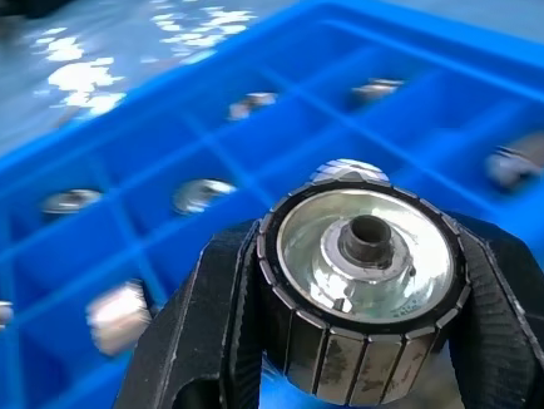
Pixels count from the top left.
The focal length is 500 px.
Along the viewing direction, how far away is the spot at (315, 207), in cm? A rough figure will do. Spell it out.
Nine centimetres
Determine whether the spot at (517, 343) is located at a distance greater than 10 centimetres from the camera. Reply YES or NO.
NO
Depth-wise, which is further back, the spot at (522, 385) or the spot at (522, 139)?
The spot at (522, 139)
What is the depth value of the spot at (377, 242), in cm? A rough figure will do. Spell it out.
Eight centimetres
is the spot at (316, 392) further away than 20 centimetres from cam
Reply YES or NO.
NO
